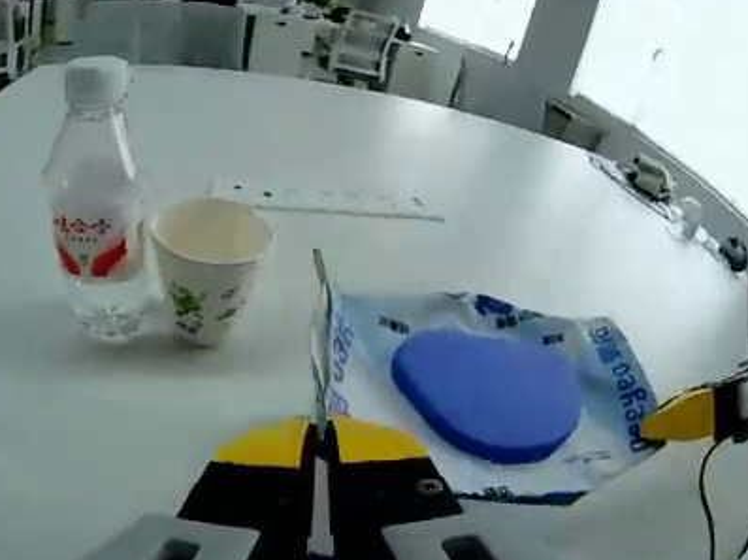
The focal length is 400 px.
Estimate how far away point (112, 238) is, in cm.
18.7
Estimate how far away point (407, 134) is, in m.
0.737
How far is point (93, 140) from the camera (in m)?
0.163
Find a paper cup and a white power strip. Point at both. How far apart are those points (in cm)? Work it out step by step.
Paper cup: pixel (210, 240), depth: about 26.1 cm
White power strip: pixel (370, 202), depth: about 47.0 cm
Difference in the image plane: about 14.2 cm
Depth difference = 47.0 - 26.1 = 20.9 cm
Total distance = sqrt(difference in the image plane^2 + depth difference^2) = sqrt(14.2^2 + 20.9^2) = 25.3 cm
